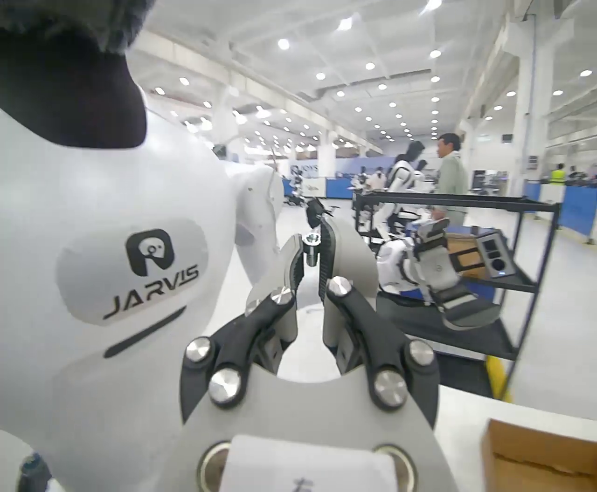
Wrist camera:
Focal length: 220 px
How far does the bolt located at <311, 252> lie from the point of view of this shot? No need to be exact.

Close to 5 inches.

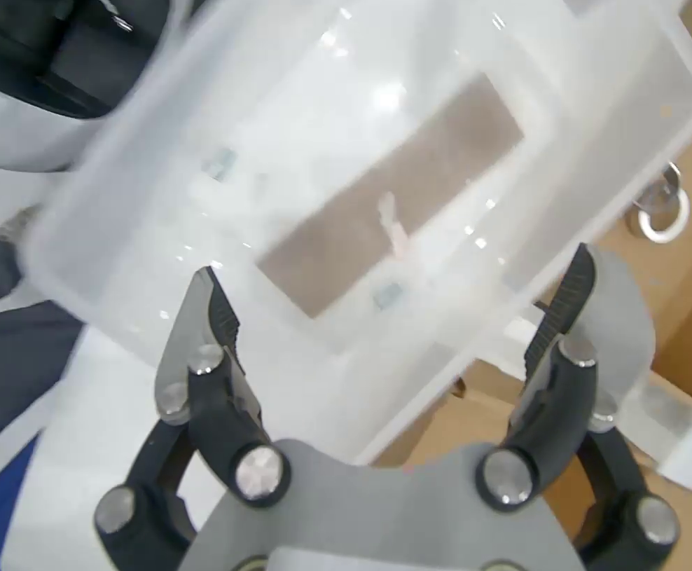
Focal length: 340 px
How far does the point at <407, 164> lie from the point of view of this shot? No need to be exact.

Close to 9 inches.

